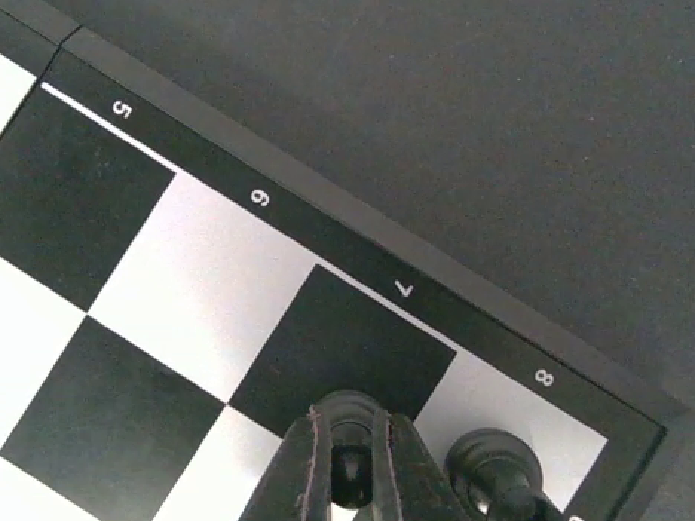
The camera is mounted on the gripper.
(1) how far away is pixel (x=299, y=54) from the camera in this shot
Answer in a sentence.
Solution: The camera sees pixel (x=299, y=54) at a depth of 0.125 m.
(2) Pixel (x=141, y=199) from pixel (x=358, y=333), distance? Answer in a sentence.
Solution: Measured point to point, pixel (x=141, y=199) and pixel (x=358, y=333) are 0.048 m apart.
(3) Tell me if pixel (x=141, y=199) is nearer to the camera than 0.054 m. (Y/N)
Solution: N
